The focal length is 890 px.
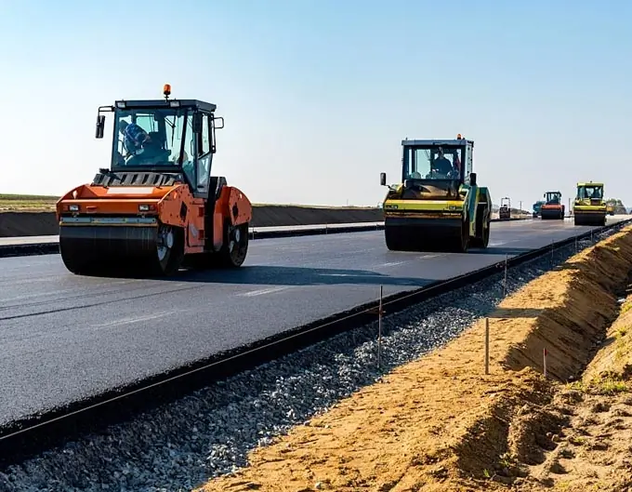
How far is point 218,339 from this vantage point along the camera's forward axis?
9.16 meters

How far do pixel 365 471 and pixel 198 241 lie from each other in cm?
1105

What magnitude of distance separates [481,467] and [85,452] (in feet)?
8.42

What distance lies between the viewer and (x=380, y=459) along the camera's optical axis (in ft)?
19.4

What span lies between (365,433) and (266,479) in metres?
1.32

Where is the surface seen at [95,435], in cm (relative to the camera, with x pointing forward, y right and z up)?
(584, -145, -124)

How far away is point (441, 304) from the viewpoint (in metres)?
13.9

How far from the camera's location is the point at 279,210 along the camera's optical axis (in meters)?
61.5

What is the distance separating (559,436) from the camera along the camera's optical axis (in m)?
7.00

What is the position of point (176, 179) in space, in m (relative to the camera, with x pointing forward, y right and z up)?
(15.75, -2.48, 1.17)

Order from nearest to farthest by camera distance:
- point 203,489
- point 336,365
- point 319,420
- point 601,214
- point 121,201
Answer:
point 203,489 → point 319,420 → point 336,365 → point 121,201 → point 601,214

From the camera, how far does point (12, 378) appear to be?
23.1 feet

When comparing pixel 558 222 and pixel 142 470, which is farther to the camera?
pixel 558 222

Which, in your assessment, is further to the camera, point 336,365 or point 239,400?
point 336,365

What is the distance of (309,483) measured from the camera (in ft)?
17.7

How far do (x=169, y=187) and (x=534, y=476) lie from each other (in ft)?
34.7

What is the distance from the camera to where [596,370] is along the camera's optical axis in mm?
10609

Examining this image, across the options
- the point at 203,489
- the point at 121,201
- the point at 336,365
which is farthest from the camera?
the point at 121,201

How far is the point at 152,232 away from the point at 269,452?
871 cm

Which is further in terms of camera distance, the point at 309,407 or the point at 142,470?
the point at 309,407

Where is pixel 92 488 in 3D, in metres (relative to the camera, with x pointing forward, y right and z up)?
(5.24, -1.32, -1.43)

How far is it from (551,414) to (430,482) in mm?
2513

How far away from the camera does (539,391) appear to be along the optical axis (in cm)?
848
